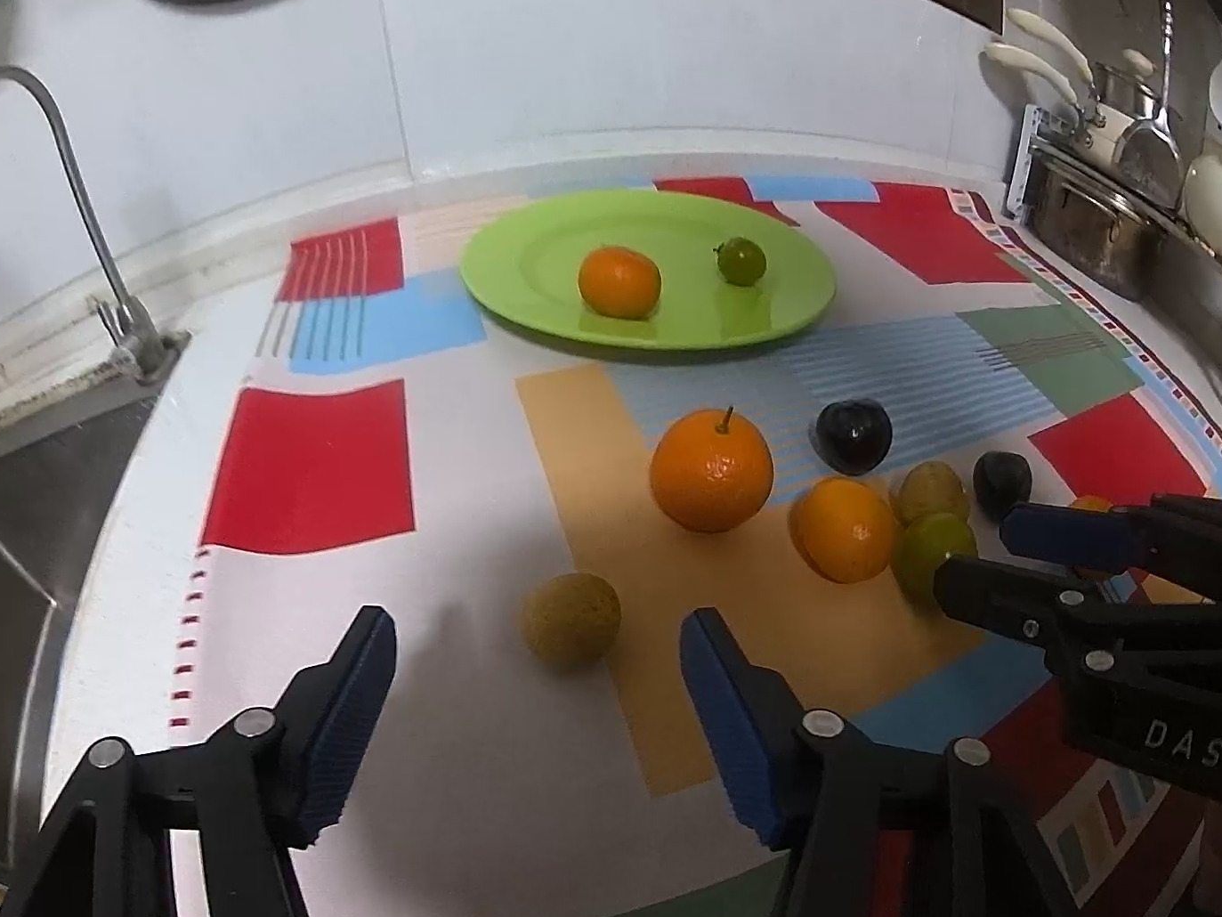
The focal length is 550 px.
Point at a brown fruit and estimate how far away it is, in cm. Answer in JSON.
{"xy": [570, 616], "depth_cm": 13.8}
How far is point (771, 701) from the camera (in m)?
0.079
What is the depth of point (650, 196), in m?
0.361
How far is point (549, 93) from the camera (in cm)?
34.5
